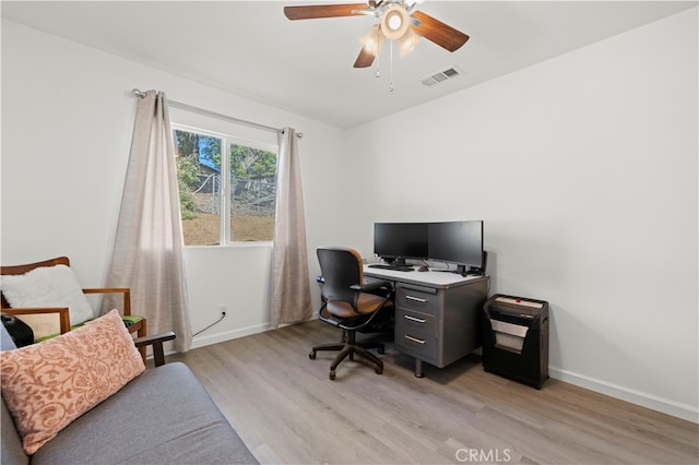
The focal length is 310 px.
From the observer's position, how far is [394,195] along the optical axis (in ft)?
11.6

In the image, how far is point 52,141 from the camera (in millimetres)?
2188

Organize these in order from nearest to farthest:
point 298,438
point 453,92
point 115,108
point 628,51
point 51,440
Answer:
point 51,440
point 298,438
point 628,51
point 115,108
point 453,92

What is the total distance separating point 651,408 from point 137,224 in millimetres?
3834

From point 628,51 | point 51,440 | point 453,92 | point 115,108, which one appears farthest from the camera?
point 453,92

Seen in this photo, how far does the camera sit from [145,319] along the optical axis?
7.46 ft

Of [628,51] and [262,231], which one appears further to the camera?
[262,231]

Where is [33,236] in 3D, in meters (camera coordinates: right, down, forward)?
(-2.18, 0.03, 2.11)

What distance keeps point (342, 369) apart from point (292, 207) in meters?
1.77

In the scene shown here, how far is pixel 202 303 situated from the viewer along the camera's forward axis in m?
2.92

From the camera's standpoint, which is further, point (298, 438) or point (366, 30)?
point (366, 30)

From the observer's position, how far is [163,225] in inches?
102

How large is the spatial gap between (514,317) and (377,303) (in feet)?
3.34

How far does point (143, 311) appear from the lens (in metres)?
2.47

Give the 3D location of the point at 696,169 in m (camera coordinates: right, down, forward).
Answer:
(2.08, -0.38, 1.83)

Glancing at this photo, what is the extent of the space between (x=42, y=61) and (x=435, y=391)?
360 centimetres

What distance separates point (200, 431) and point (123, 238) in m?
1.94

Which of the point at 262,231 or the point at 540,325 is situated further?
the point at 262,231

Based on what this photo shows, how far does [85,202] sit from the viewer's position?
232 centimetres

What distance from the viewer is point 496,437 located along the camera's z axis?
167cm

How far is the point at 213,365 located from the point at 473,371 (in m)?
2.11

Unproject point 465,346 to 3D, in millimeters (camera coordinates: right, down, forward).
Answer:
(928, 911, 2441)

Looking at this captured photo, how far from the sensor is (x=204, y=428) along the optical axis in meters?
1.08
